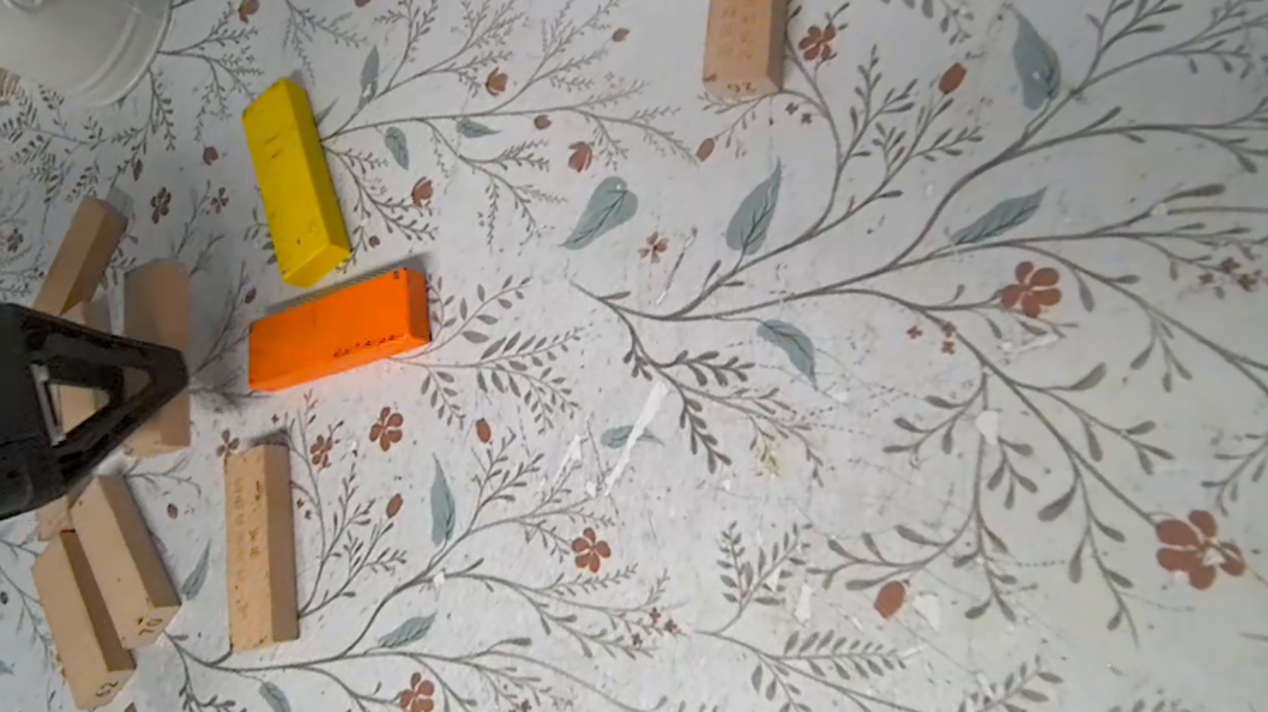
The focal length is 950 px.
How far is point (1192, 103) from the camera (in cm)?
26.9
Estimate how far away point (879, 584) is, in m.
0.284
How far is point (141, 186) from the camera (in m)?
0.503
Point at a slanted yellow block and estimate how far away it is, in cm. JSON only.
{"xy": [308, 227], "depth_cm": 41.3}
